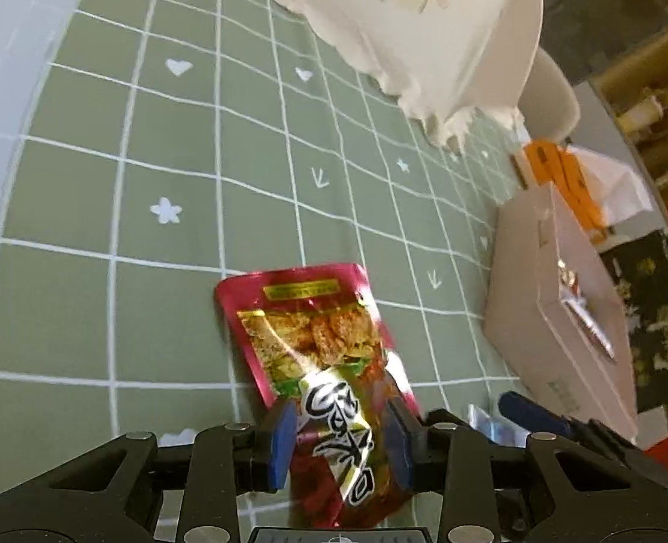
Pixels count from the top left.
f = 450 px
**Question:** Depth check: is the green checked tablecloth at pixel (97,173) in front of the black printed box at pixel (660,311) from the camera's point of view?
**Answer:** Yes

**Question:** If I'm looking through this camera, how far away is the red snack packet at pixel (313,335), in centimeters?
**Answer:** It's about 19.8 centimeters away.

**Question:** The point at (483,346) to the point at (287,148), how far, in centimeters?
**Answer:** Close to 19.9 centimeters.

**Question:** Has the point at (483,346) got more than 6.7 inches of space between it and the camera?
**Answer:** Yes

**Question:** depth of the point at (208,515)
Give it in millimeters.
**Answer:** Somewhere near 63 millimeters.

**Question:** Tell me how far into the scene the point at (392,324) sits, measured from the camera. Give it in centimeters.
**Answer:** The depth is 25.8 centimeters.

